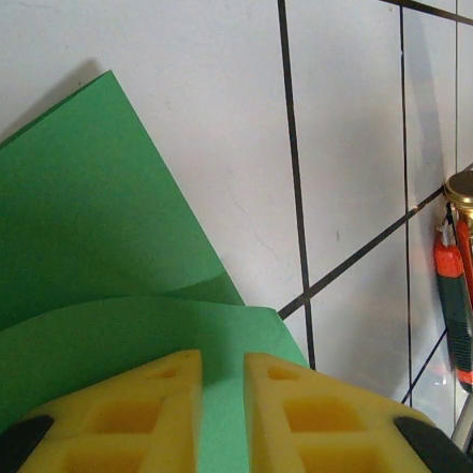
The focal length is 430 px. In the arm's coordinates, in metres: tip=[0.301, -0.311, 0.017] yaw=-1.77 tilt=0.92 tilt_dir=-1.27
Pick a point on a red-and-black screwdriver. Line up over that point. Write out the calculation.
Red-and-black screwdriver: at (461, 306)
Spot straight below the gripper: (205, 367)
Error right in the image: about 0.229 m
Error up in the image: about -0.033 m, after correcting for the viewing angle (in raw pixels, the point is above the landing spot)
Image right, in the arm's axes = (cos(yaw), sin(yaw)) = (cos(-1.77), sin(-1.77)) = (-0.198, -0.980)
Image up, in the arm's axes = (-sin(yaw), cos(yaw)) = (0.980, -0.198)
Move = error right * image right + error up * image up = 0.229 * (-0.198, -0.980) + (-0.033) * (0.980, -0.198) = (-0.078, -0.218) m
Goal = tip + move = (0.301, -0.311) + (-0.078, -0.218) = (0.223, -0.529) m
Length of the move = sqrt((-0.078)^2 + (-0.218)^2) = 0.232 m
Lined up before moving (within 0.02 m)? 0.232 >= 0.02, so no
